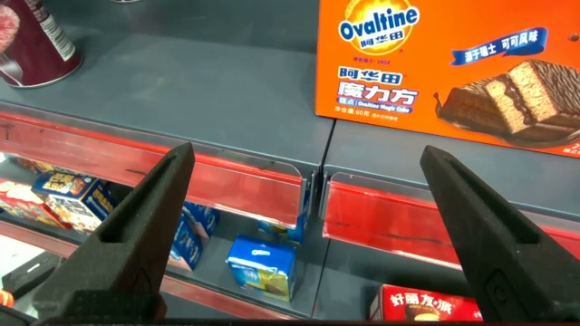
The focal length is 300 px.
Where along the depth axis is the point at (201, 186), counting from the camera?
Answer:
around 22.2 cm
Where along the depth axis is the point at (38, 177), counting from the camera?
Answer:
around 51.1 cm
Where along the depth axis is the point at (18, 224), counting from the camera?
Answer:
around 62.9 cm
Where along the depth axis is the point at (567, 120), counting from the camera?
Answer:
around 17.0 cm
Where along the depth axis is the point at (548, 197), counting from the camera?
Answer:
around 17.0 cm
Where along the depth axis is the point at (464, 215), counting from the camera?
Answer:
around 9.3 cm
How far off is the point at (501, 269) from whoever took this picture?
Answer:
around 7.7 cm
